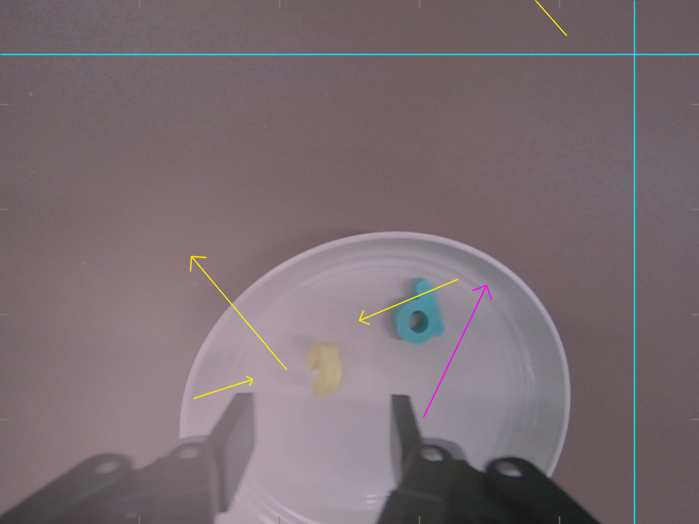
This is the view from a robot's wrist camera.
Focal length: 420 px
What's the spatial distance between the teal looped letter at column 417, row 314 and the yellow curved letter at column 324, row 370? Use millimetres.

approximately 56 mm

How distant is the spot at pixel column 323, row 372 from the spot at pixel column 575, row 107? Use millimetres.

approximately 188 mm

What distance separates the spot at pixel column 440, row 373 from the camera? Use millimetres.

approximately 230 mm

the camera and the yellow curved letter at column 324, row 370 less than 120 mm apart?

no

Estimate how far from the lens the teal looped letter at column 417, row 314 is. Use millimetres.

approximately 221 mm

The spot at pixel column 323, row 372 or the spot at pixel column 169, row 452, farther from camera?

the spot at pixel column 323, row 372

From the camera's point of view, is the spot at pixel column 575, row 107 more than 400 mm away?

no

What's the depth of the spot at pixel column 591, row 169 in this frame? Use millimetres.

approximately 224 mm

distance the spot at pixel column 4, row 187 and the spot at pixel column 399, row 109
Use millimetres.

approximately 187 mm

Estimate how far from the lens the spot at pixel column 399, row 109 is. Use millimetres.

approximately 207 mm

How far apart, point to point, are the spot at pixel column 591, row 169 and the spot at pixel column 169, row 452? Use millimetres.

approximately 233 mm

